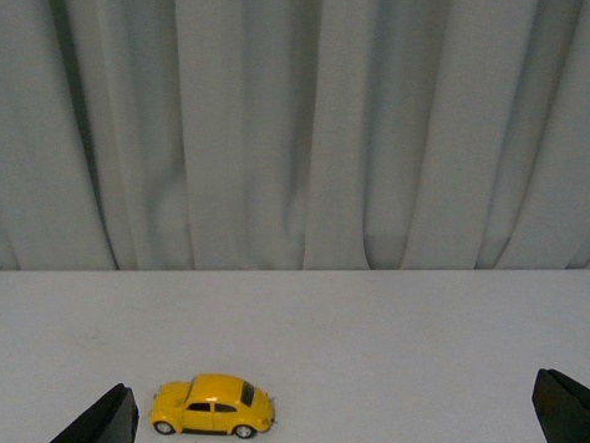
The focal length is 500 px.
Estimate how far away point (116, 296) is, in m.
0.626
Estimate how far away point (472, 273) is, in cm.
66.4
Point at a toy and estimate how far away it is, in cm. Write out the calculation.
Position in the image: (220, 405)
Opposite edges: (154, 403), (273, 408)
Size in the image = √((273 - 154)² + (408 - 403)²) = 119 px
Physical size ≈ 9.9 cm
Distance = focal length · physical size / size in the image = 500 · 9.9 / 119 = 41.6 cm
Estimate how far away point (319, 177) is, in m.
0.570
